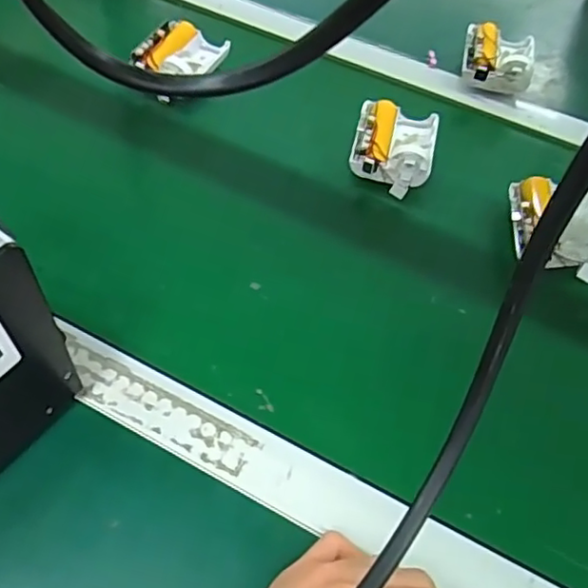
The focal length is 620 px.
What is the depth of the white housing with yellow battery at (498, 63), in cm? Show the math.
Opposite edges: (494, 23), (494, 93)
True span ≈ 7.2 cm
Apparent span = 93 - 23 = 70 px
Distance = focal length * true span / apparent span = 620 * 7.2 / 70 = 63.8 cm
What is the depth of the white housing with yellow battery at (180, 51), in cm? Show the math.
Opposite edges: (140, 43), (226, 57)
True span ≈ 8.5 cm
Apparent span = sqrt((226 - 140)^2 + (57 - 43)^2) = 87 px
Distance = focal length * true span / apparent span = 620 * 8.5 / 87 = 60.6 cm
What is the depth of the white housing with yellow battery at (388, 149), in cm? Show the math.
Opposite edges: (391, 101), (371, 180)
True span ≈ 7.3 cm
Apparent span = sqrt((391 - 371)^2 + (180 - 101)^2) = 81 px
Distance = focal length * true span / apparent span = 620 * 7.3 / 81 = 55.9 cm
